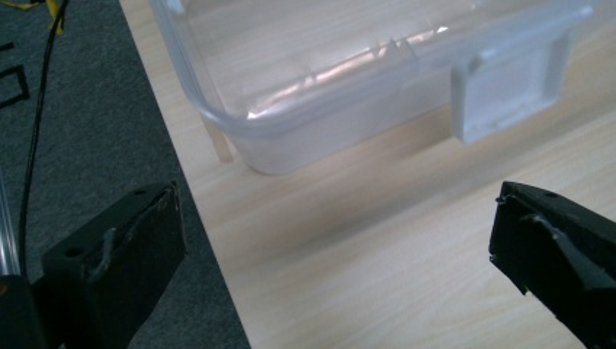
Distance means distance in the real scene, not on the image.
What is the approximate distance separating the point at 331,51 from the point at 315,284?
0.180 meters

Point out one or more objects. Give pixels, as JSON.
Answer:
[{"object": "whitish latch", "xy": [509, 87]}]

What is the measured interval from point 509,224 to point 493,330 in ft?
0.565

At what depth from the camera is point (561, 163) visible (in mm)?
238

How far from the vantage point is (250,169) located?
0.233 metres

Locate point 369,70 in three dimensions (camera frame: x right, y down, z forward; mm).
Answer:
(49, -83, 252)

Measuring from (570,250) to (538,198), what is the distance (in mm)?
14

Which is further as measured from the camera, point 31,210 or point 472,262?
point 31,210

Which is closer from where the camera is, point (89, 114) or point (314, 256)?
point (314, 256)

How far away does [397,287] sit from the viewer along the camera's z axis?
0.705ft

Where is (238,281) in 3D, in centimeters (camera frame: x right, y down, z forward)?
(-4.7, 7.2, 21.4)

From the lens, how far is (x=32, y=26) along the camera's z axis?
969mm

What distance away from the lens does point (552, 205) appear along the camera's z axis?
0.235 ft

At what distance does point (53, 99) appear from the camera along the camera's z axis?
0.909 metres

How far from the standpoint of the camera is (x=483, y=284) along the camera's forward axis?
0.710 ft

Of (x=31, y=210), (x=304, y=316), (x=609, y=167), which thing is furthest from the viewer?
(x=31, y=210)

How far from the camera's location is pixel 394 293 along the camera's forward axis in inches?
8.42

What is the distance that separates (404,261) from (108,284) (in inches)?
7.64
